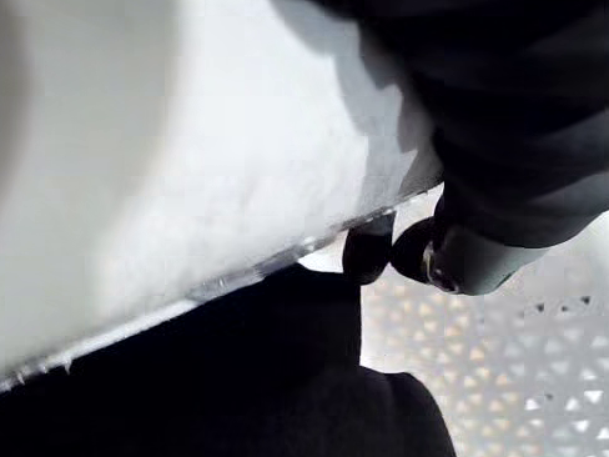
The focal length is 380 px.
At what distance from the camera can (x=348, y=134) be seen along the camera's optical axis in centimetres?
7.2

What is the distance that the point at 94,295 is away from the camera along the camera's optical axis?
0.05 m

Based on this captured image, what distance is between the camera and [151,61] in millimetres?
50

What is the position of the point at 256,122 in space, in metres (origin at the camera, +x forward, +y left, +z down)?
(0.061, 0.008, -0.017)

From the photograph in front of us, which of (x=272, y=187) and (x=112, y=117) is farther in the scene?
(x=272, y=187)

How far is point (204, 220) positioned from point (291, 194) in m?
0.02

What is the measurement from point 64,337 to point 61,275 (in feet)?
0.04

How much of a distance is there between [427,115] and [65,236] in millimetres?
70

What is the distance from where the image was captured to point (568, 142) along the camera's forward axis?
0.06m

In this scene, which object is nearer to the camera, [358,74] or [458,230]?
[358,74]

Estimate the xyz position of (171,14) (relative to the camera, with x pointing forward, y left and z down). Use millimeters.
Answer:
(49, 17, -27)

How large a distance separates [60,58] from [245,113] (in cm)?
2.4

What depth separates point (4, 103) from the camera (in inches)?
1.57

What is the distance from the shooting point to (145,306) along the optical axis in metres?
0.06

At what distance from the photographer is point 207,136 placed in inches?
2.23

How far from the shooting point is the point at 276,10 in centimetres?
5.6

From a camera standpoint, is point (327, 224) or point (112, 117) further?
point (327, 224)

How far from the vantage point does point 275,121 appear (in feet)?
0.20

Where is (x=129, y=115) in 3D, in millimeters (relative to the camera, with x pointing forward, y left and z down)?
(48, 22, -14)

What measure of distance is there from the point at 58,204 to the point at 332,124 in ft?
0.14
